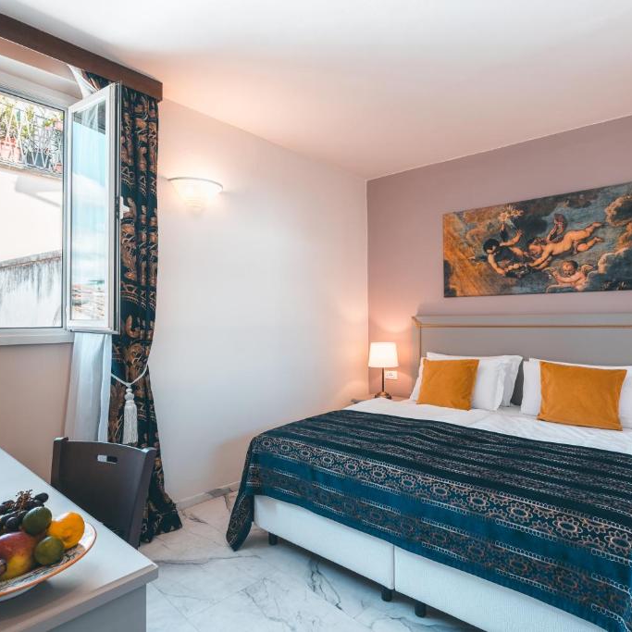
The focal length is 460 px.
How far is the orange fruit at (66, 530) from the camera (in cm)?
88.7
